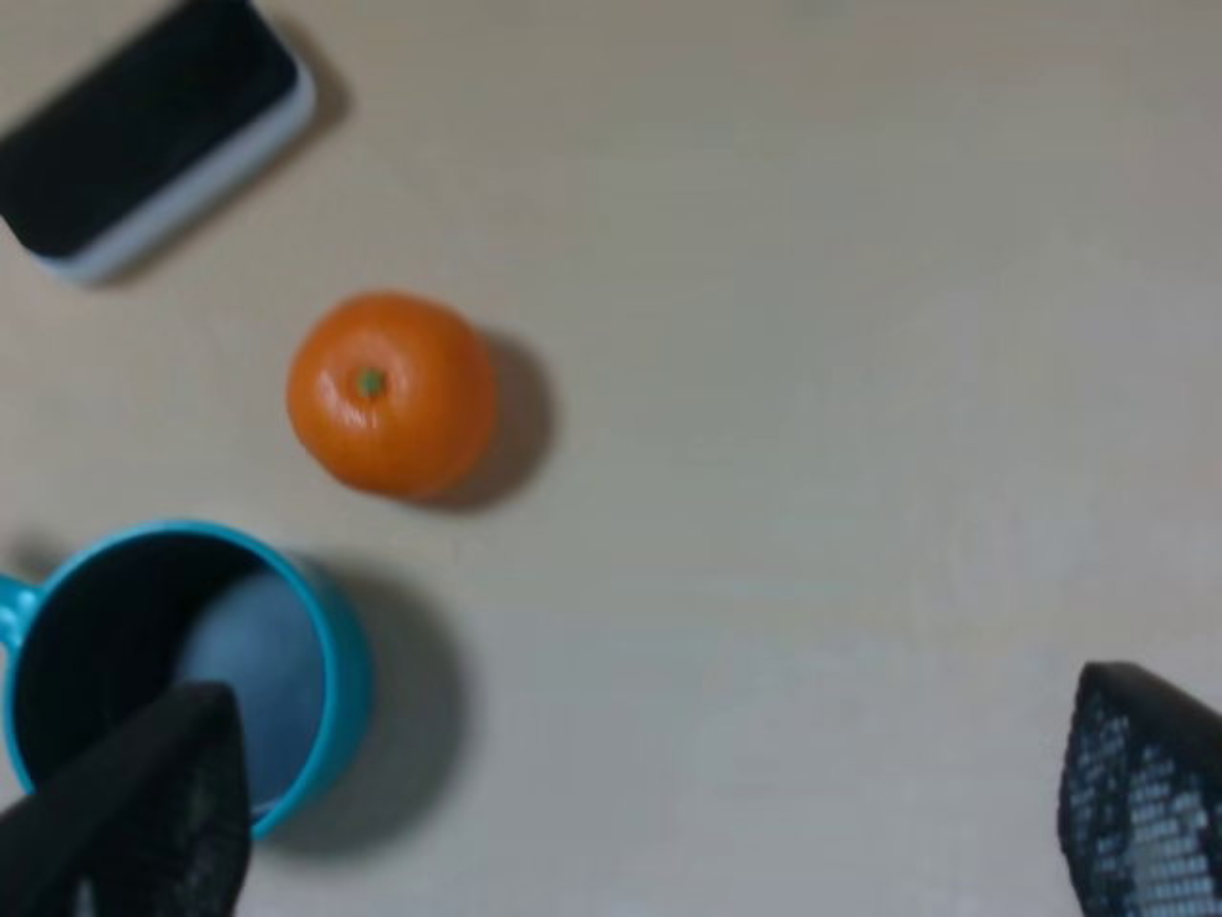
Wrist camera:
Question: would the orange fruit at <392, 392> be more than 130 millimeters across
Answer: Nope

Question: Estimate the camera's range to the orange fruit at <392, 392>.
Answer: It's 404 millimeters away.

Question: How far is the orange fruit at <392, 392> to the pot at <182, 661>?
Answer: Estimated: 146 millimeters.

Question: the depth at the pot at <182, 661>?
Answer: 456 millimeters.

